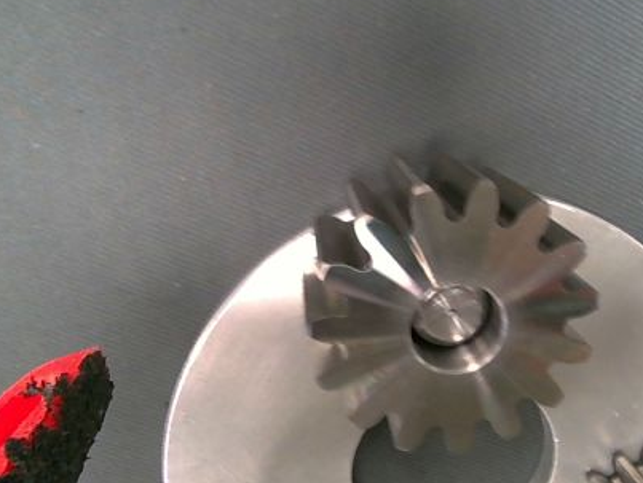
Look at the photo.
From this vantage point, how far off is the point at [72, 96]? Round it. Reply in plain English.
About 5 inches.

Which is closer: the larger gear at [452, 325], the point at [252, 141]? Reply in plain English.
The larger gear at [452, 325] is the nearer one.

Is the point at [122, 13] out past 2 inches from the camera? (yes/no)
Yes.

